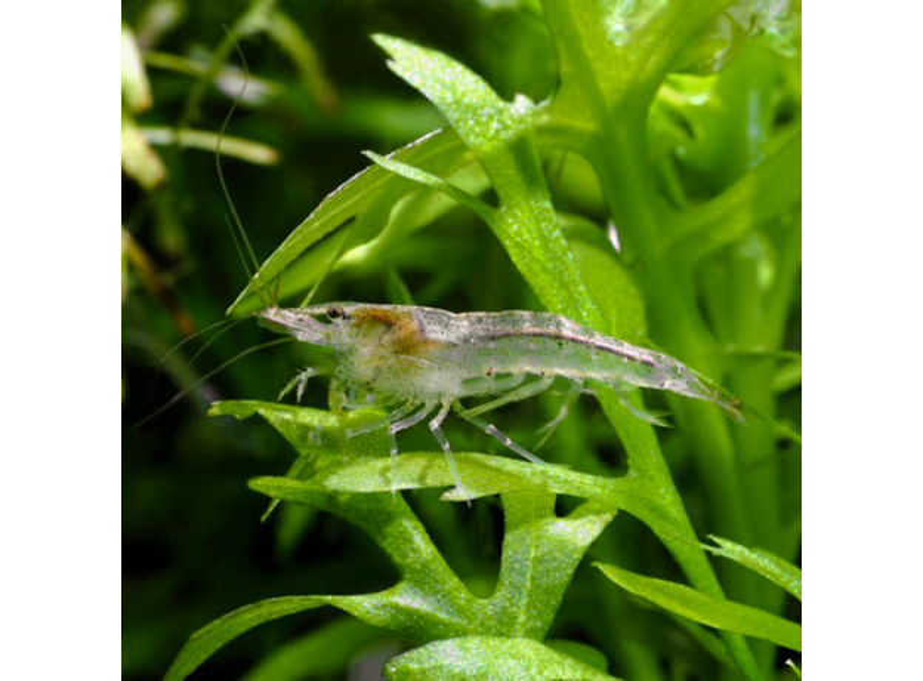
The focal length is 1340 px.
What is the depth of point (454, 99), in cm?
7.2
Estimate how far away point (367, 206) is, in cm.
7.5
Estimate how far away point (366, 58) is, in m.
0.092
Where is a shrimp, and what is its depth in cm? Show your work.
Position in the image: (469, 366)
Edges: (261, 321), (735, 406)
Size in the image = sqrt((735 - 261)^2 + (406 - 321)^2) = 482 px
Real size ≈ 2.7 cm
Distance from the camera = focal length * real size / size in the image = 1340 * 2.7 / 482 = 7.5 cm
